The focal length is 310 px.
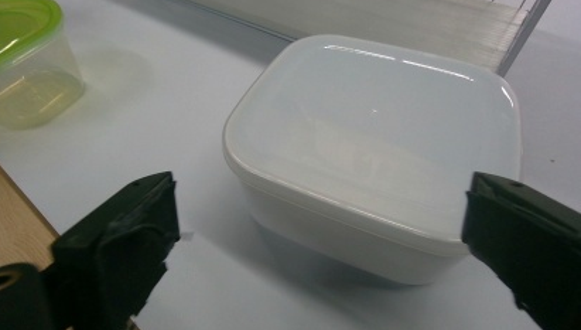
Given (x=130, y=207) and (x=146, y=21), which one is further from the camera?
(x=146, y=21)

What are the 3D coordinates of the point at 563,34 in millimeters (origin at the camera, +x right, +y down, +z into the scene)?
(262, -125, 292)

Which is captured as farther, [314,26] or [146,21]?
[146,21]

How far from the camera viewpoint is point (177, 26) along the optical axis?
1.070 ft

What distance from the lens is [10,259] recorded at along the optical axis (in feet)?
0.603

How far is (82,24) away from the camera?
334mm

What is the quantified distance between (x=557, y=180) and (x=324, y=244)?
16.4cm

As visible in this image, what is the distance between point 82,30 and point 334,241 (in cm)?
35.3

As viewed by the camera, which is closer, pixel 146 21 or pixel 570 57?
pixel 570 57

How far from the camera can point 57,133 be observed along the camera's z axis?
236 mm

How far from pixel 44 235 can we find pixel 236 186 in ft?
0.400

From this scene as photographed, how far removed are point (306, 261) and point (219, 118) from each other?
0.131 meters

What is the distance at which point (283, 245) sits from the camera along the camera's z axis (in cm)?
17.8

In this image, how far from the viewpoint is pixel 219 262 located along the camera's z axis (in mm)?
173

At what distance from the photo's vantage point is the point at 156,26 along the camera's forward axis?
32.7cm

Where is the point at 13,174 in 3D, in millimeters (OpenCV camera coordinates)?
(-193, 7, 214)

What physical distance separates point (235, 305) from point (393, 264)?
0.083 m

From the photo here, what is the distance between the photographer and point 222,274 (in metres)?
0.169

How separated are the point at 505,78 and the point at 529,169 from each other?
0.316ft

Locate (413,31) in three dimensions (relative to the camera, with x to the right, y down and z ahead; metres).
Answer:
(0.111, -0.120, 0.276)

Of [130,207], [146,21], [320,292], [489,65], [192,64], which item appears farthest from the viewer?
[146,21]

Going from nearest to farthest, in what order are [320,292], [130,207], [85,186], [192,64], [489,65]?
[130,207]
[320,292]
[85,186]
[489,65]
[192,64]

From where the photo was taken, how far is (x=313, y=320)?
153 mm
